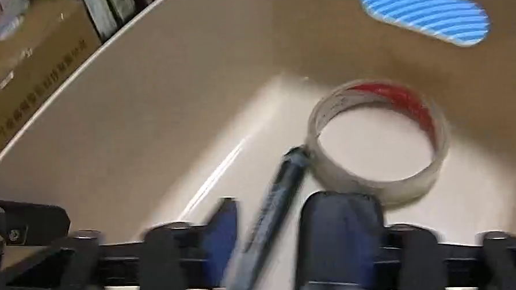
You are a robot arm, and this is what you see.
Hit the tape roll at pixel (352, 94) from its right side, as seen in the image: would it move toward the picture's middle?
yes
To push the tape roll aside, should the gripper travel along the right or left part of the frame?
right
